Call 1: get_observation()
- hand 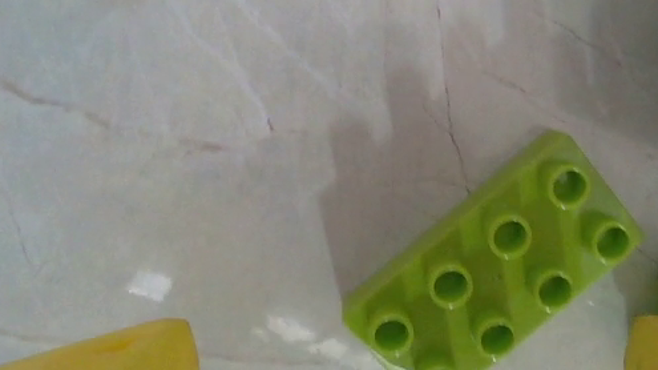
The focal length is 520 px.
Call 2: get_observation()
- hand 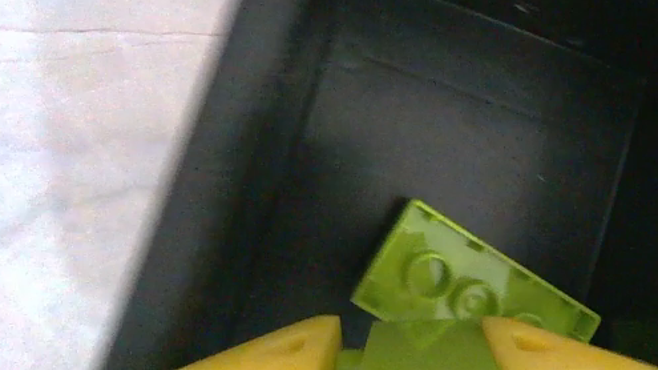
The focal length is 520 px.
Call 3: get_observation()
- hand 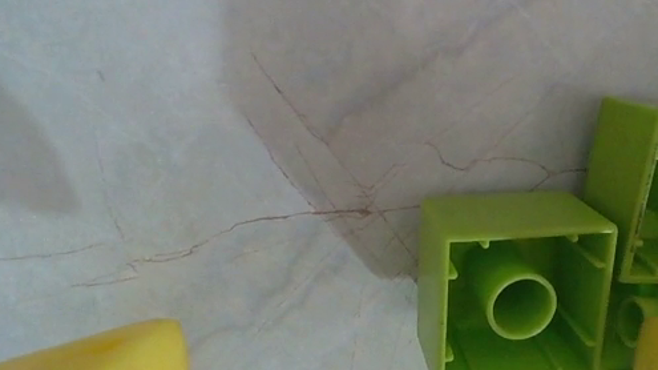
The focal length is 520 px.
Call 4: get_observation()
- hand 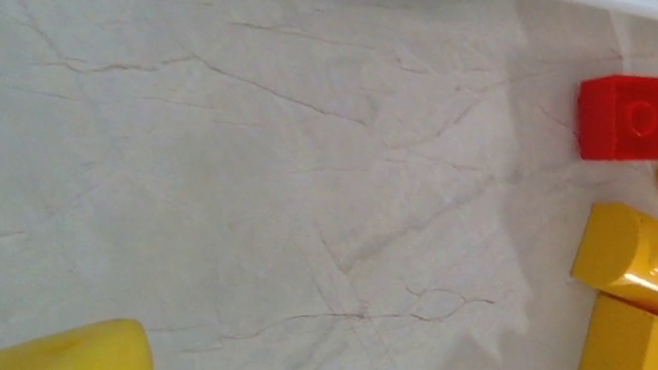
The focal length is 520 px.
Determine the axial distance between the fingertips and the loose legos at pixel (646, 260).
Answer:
Approximately 8.1 cm.
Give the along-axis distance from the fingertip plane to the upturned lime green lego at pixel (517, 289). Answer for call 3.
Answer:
Approximately 0.9 cm.
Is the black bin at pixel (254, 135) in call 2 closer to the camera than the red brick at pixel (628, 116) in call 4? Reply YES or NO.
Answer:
YES.
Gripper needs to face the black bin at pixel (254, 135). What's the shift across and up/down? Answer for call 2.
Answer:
Left: 2.2 cm; up: 4.1 cm.
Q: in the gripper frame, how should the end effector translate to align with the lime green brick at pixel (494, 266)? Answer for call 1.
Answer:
Right: 1.8 cm; up: 0.0 cm.
